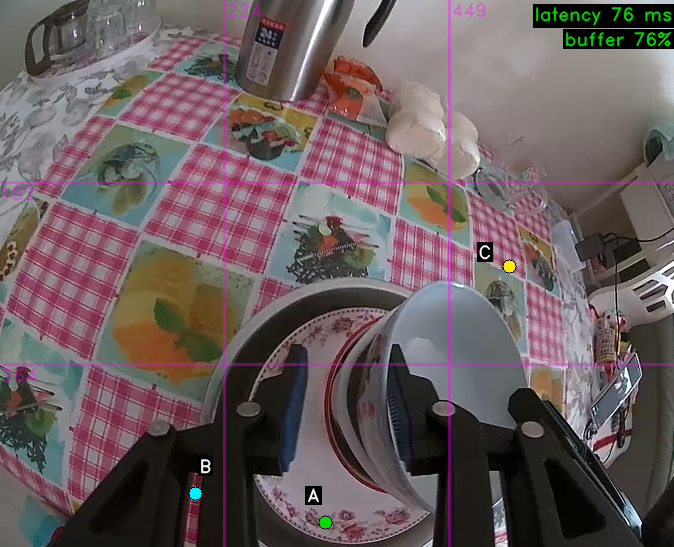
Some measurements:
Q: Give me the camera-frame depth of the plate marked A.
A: around 15.4 cm
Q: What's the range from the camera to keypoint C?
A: around 39.8 cm
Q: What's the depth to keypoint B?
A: around 16.5 cm
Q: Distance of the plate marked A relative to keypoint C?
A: around 40.7 cm
